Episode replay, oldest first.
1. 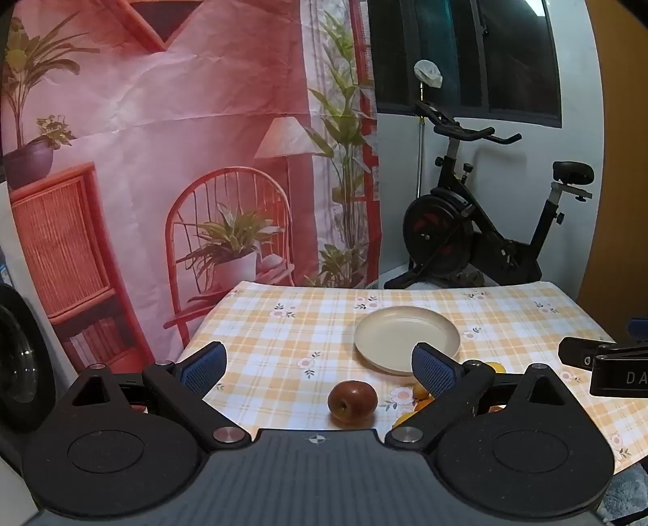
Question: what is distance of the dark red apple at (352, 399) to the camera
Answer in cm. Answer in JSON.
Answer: {"result_cm": 37}

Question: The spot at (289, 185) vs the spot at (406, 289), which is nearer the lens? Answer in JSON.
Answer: {"result": "spot at (289, 185)"}

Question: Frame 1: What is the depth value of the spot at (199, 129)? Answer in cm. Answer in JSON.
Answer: {"result_cm": 64}

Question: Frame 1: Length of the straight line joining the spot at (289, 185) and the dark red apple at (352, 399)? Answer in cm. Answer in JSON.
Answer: {"result_cm": 70}

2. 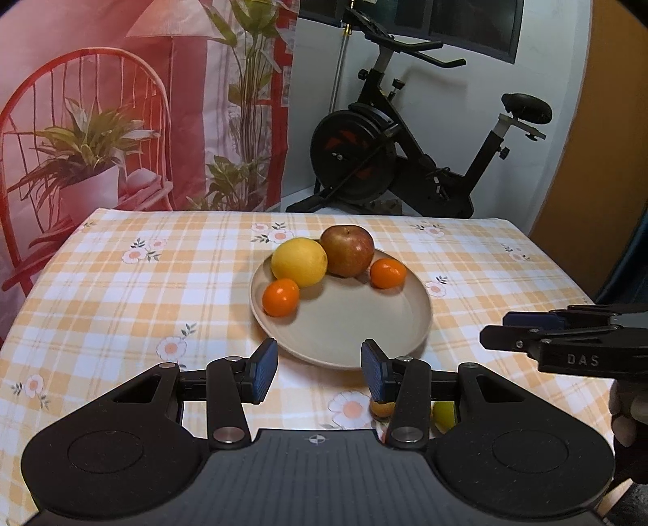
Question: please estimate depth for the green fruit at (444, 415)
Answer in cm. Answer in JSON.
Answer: {"result_cm": 20}

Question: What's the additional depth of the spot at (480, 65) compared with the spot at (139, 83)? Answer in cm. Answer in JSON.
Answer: {"result_cm": 57}

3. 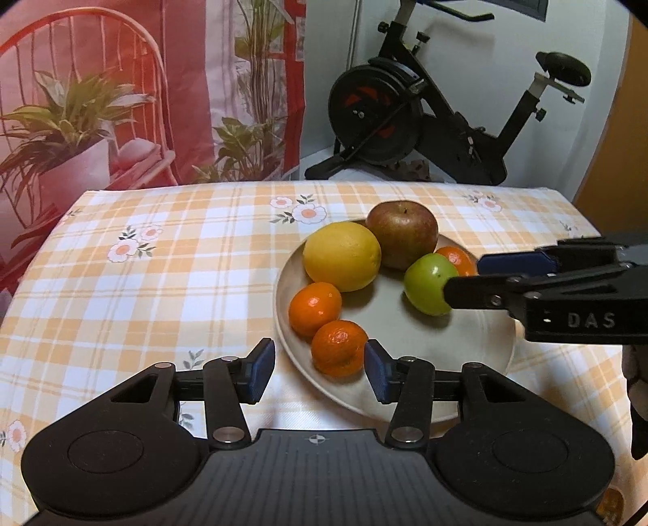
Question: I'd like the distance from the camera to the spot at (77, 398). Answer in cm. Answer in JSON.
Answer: {"result_cm": 17}

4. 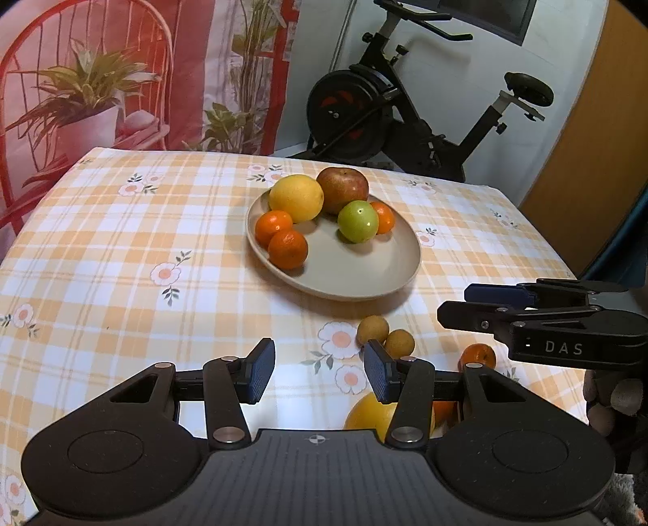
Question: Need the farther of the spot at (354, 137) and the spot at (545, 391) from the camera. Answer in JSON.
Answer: {"result": "spot at (354, 137)"}

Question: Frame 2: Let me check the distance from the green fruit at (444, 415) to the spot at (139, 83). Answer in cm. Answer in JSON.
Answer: {"result_cm": 71}

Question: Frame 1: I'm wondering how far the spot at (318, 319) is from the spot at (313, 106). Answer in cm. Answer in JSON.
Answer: {"result_cm": 68}

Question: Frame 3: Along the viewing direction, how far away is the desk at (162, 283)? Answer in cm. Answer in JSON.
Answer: {"result_cm": 26}

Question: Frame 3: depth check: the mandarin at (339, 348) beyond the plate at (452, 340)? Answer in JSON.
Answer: {"result": false}

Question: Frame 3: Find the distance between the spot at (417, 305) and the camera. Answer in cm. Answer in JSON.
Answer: {"result_cm": 23}

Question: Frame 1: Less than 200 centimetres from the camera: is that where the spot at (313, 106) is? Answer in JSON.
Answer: {"result": true}

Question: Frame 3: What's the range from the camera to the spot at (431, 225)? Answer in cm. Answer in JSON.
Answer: {"result_cm": 24}

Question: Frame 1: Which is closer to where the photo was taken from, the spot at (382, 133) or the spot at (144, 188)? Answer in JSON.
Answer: {"result": "spot at (144, 188)"}

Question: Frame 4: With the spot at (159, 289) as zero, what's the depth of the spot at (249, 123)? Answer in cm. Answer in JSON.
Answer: {"result_cm": 61}

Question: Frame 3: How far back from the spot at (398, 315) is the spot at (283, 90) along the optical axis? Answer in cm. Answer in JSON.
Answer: {"result_cm": 51}

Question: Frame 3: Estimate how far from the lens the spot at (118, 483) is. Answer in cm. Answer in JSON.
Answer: {"result_cm": 4}

